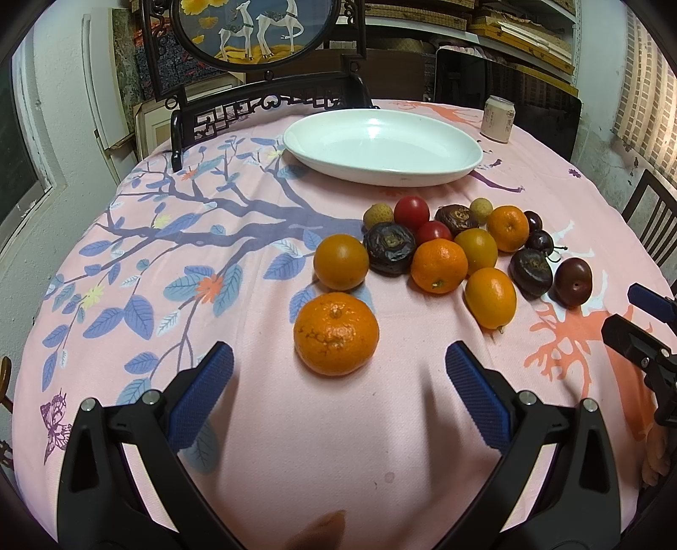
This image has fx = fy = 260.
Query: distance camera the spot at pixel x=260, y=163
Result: Maybe 30.6 cm.
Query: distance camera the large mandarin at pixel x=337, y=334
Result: Maybe 12.0 cm.
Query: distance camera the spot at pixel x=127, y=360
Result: Maybe 13.3 cm.
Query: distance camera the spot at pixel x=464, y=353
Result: Maybe 9.5 cm.
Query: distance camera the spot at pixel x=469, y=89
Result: Maybe 191.8 cm.
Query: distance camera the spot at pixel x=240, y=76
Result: Maybe 86.0 cm.
